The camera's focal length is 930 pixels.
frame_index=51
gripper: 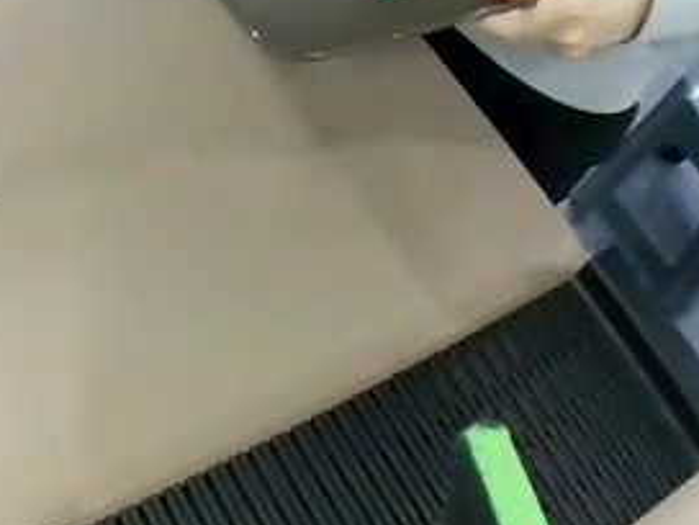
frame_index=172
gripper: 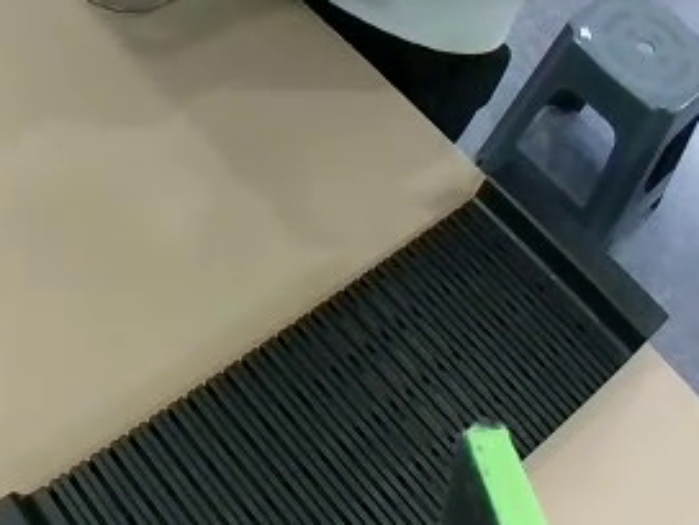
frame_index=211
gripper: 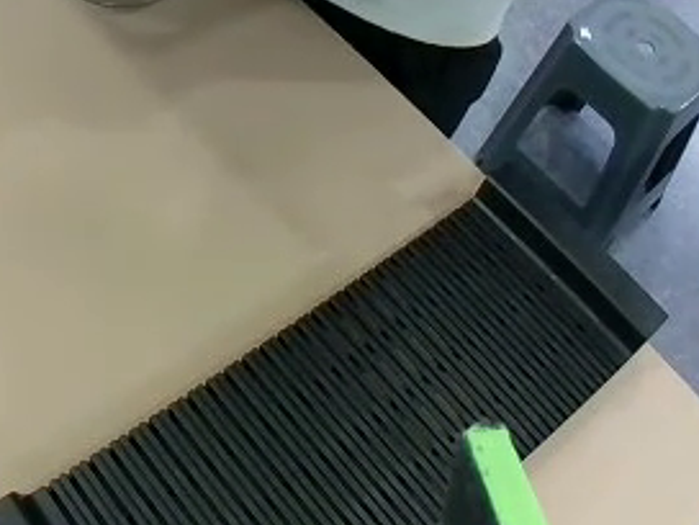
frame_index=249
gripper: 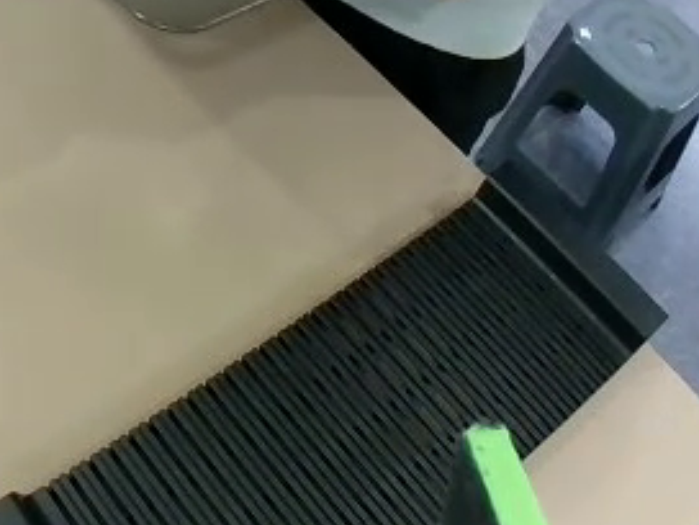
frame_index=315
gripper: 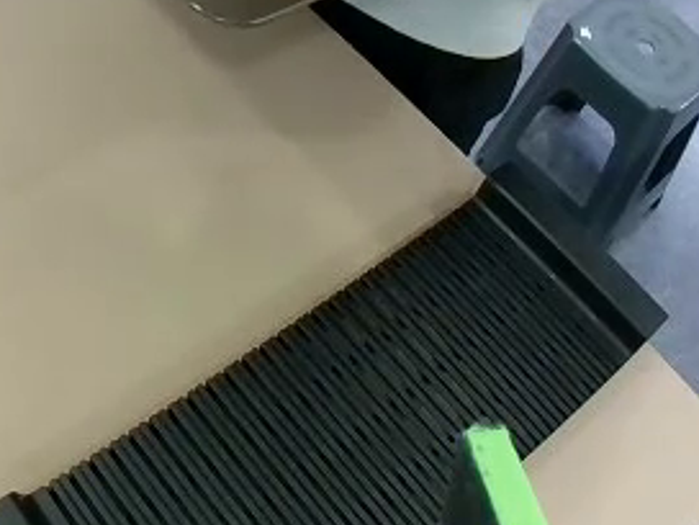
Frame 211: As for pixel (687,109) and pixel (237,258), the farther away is pixel (687,109).
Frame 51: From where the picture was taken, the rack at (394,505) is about 59 cm away.
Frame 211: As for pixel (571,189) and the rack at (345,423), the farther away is pixel (571,189).
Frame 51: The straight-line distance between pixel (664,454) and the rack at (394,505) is 21 cm.
